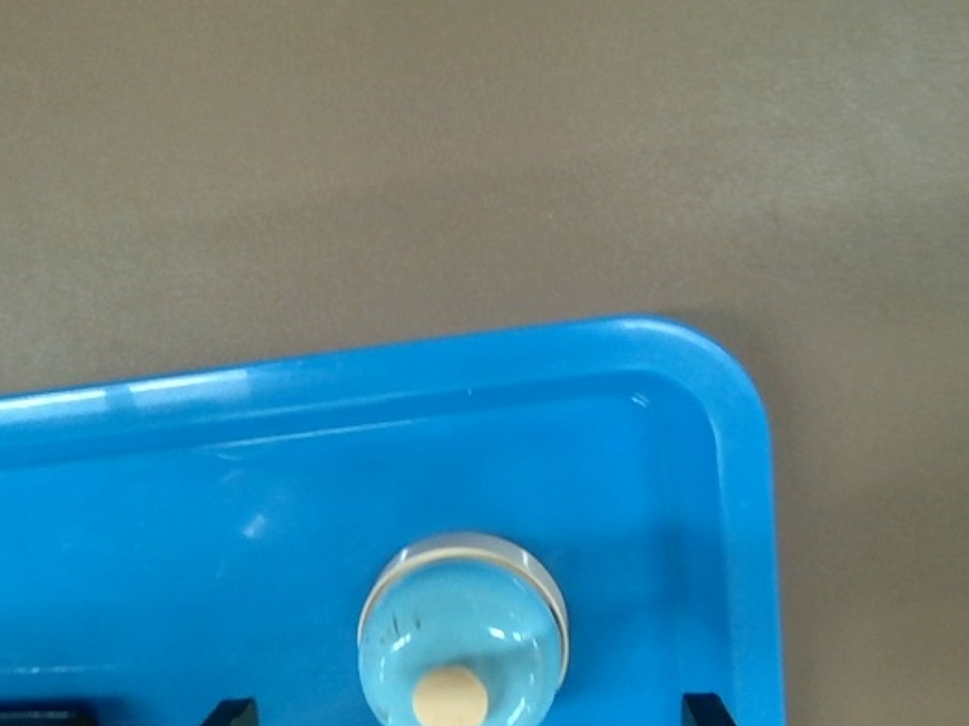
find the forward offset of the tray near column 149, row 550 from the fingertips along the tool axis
7 cm
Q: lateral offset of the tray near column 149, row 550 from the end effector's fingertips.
Left 11 cm
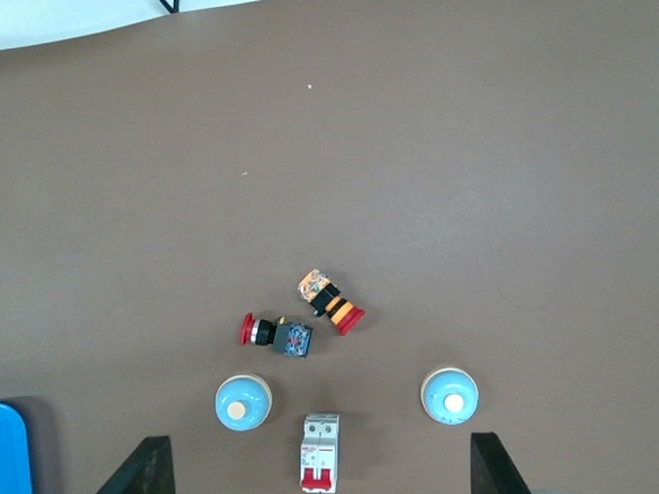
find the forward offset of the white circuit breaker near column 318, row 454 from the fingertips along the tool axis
34 cm
